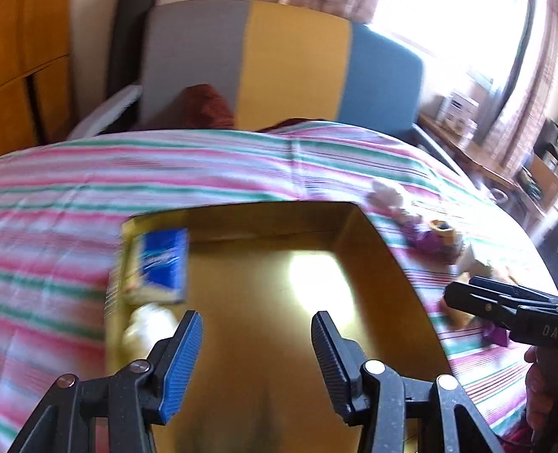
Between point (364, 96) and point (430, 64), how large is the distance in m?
0.659

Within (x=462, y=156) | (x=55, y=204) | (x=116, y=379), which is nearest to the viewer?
(x=116, y=379)

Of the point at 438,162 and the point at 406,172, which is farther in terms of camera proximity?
the point at 438,162

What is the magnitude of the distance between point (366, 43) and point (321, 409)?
3.590 feet

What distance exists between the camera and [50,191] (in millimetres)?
303

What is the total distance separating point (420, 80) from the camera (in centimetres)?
87.0

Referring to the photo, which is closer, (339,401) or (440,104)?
(339,401)

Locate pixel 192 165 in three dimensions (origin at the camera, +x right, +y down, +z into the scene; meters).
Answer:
(-0.137, -0.101, 0.397)

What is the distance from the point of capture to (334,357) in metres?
0.082

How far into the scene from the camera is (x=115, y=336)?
0.520 ft

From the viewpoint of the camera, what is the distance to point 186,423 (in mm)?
153

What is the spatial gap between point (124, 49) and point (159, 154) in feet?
2.499

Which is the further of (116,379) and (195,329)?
(195,329)

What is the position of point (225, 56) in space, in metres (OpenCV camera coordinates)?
(-0.173, -0.606, 0.767)

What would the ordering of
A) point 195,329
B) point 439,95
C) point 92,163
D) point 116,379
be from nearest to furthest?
point 116,379, point 195,329, point 92,163, point 439,95

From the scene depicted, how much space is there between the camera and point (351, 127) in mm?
567

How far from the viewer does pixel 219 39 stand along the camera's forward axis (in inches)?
28.69

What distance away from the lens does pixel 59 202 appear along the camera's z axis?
11.45 inches

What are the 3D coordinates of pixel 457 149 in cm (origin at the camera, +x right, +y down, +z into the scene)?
(79.1, -35.1, 92.0)

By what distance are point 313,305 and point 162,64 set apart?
94.7cm

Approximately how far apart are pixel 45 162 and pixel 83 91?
0.944 meters

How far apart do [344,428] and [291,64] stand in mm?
988

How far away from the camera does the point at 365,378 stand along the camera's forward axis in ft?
0.232
